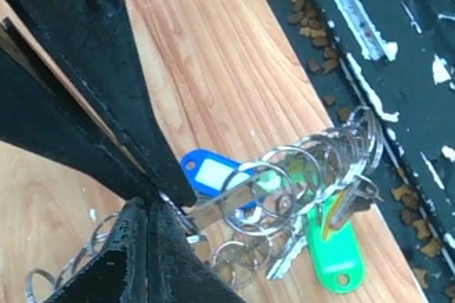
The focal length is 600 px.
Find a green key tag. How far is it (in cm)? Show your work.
Pixel: (332, 245)
Edge pixels: (309, 251), (356, 238)
Size in the image = √((356 - 309)² + (251 - 238)²) = 49 px
Physical size ≈ 2.3 cm
Depth = focal length × physical size / size in the image = 600 × 2.3 / 49 = 28.2 cm
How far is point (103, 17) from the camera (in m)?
0.11
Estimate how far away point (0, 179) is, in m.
0.36
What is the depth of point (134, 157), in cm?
14.6
